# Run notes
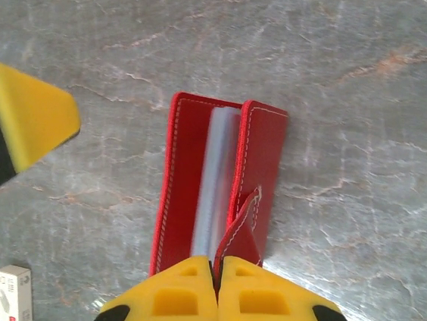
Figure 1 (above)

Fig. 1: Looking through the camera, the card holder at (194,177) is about 6 inches away.
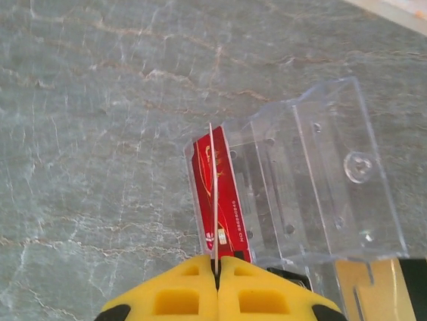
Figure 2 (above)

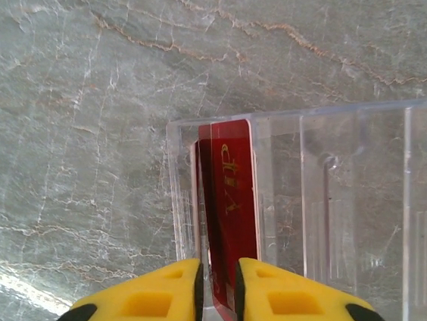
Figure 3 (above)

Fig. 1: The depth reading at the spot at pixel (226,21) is 8 inches.
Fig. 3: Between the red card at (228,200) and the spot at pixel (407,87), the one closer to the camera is the red card at (228,200).
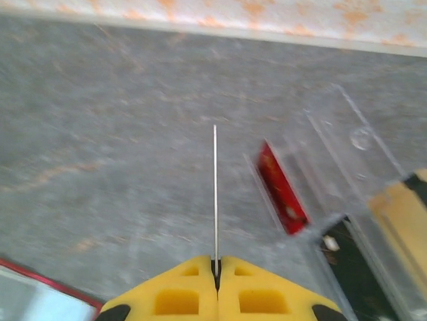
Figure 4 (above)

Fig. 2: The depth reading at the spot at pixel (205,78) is 10 inches.
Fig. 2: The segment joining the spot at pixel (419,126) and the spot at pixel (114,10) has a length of 12 inches.
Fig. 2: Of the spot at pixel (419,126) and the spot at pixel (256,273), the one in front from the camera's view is the spot at pixel (256,273).
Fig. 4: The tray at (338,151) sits 11 inches from the camera.
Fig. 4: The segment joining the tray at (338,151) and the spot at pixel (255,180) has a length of 4 inches.
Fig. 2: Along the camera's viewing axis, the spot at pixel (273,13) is 11 inches out.
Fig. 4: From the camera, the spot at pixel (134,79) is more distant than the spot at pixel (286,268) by 5 inches.
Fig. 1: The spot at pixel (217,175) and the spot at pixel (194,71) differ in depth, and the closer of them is the spot at pixel (217,175).
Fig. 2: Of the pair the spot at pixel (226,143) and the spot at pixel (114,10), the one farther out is the spot at pixel (114,10).
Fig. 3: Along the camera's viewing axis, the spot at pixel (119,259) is 6 inches out.
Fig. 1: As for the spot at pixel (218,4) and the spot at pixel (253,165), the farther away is the spot at pixel (218,4).
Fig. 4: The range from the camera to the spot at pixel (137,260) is 13 inches.
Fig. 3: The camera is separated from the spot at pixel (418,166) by 6 inches.
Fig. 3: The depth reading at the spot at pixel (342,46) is 6 inches.
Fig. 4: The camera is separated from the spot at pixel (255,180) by 14 inches.
